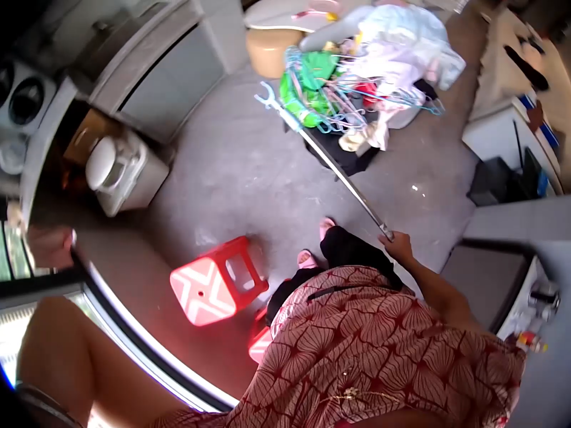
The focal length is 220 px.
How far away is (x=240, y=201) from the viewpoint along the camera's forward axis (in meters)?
1.278

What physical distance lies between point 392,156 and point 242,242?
3.360ft

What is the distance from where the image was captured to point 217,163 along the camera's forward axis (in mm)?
1281

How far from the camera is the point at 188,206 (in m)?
1.270

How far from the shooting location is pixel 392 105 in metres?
0.696

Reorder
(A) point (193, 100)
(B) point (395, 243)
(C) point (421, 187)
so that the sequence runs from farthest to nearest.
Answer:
(A) point (193, 100) → (C) point (421, 187) → (B) point (395, 243)

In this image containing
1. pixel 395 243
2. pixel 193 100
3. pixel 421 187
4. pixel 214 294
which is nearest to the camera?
pixel 395 243

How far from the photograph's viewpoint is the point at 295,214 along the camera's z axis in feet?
4.237

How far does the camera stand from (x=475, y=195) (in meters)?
1.105

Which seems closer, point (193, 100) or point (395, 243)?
point (395, 243)

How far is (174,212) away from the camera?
1262 mm

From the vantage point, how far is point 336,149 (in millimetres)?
836

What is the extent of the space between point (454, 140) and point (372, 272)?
1358 millimetres

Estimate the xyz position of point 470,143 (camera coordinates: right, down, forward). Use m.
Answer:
(1.277, -0.502, 1.066)

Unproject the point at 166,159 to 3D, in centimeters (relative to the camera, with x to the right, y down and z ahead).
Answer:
(-80.0, -36.3, 128.9)

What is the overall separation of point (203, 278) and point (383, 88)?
1.017 m

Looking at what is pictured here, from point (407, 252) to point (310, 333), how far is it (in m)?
0.403

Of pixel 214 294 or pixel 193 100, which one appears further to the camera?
pixel 193 100

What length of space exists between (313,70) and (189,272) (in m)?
0.938

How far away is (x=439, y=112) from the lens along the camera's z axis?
597 millimetres

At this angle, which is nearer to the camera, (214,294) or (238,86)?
(214,294)

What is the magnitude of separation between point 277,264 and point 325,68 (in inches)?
40.70

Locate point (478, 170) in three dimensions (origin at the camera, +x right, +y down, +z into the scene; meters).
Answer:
(1.334, -0.307, 1.071)
